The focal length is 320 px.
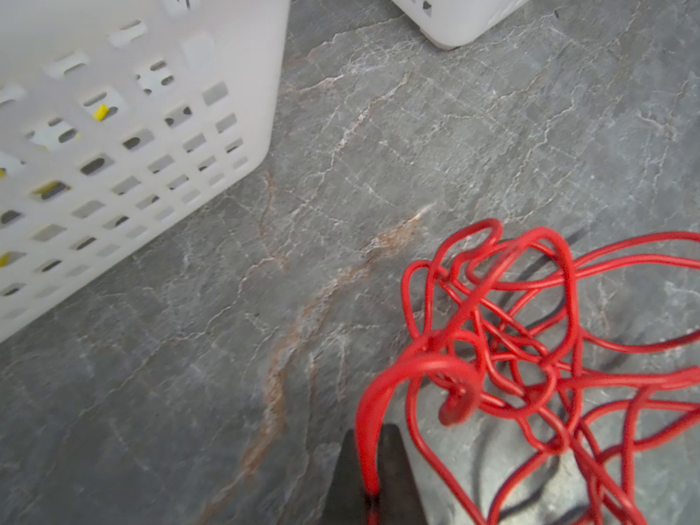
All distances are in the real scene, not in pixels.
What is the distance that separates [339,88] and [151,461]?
0.541 ft

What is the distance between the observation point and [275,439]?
118 millimetres

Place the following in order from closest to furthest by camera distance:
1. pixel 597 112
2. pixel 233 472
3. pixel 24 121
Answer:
1. pixel 24 121
2. pixel 233 472
3. pixel 597 112

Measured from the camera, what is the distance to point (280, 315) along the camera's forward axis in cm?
13.1

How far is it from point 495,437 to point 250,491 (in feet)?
0.29

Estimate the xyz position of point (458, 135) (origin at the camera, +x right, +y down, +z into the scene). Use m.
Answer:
(0.053, -0.058, 0.156)

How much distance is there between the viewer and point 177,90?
0.08m

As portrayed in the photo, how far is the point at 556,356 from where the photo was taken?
0.12 m

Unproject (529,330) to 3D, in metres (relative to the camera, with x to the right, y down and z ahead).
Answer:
(0.073, 0.026, 0.129)

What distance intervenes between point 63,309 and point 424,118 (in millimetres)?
171

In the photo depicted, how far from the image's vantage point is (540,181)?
0.15 meters

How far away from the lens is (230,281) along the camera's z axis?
0.440 ft

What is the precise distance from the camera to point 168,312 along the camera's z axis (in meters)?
0.13

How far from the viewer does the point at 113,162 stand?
87 mm

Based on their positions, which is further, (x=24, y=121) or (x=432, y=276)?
(x=432, y=276)

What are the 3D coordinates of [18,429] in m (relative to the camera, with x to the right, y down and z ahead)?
(-0.114, 0.054, 0.118)

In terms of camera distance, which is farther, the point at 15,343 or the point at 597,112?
the point at 597,112

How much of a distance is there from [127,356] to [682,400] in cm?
21.6

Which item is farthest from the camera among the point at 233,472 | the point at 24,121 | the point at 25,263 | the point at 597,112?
the point at 597,112

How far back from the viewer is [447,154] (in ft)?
0.50

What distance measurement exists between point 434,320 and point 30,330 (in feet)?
0.50

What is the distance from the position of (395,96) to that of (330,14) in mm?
59

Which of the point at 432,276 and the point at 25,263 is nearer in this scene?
the point at 25,263
